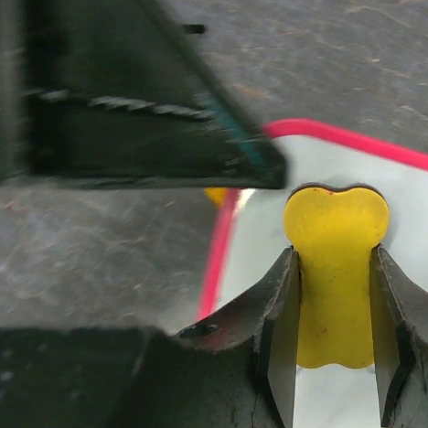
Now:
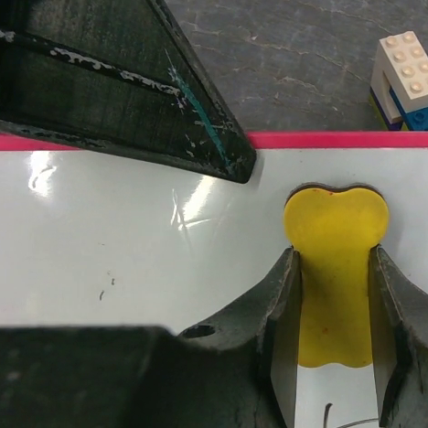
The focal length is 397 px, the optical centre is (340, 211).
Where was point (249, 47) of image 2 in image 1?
[370, 68]
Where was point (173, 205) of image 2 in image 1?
moved
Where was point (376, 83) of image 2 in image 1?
out of view
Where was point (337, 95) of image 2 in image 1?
out of view
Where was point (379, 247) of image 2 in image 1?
on the gripper
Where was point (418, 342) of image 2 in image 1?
on the gripper
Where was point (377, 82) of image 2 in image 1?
out of view
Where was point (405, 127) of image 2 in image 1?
out of view
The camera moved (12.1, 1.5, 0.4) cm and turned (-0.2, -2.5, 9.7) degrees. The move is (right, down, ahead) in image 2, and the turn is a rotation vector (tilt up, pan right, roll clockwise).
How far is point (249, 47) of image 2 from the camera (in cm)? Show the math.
Match in image 1: (370, 68)
Lens distortion: small
Corrected for the turn = (370, 68) rotated by (0.2, 2.5, -9.7) degrees = (363, 62)
Disparity in x = 363 - 249 = 114 px
Pixels from centre = 363 - 340 = 23 px
Depth = (focal length * move right - pixels from centre * move ahead) / disparity = (397 * 12.1 - 23 * 0.4) / 114 = (4803.7 - 9.2) / 114 = 4794.5 / 114 = 42.1 cm
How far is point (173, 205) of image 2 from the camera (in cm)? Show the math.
Match in image 1: it moved, so can't triangulate
Depth by eye ~ 15.3 cm
